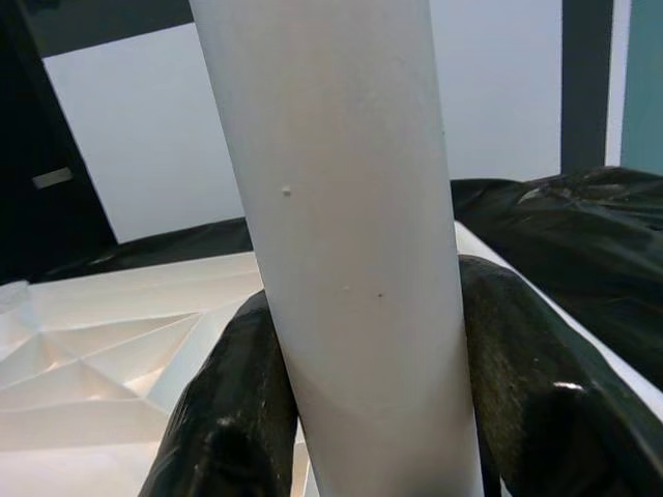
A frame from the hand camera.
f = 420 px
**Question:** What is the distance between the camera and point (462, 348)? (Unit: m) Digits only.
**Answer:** 0.071

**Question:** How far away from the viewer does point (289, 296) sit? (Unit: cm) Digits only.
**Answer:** 6.5

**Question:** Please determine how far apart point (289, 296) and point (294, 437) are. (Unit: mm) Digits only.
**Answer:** 27

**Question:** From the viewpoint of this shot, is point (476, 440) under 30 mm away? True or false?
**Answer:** False.

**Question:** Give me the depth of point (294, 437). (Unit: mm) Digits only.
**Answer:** 73

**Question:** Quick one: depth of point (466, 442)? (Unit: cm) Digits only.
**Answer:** 7.3

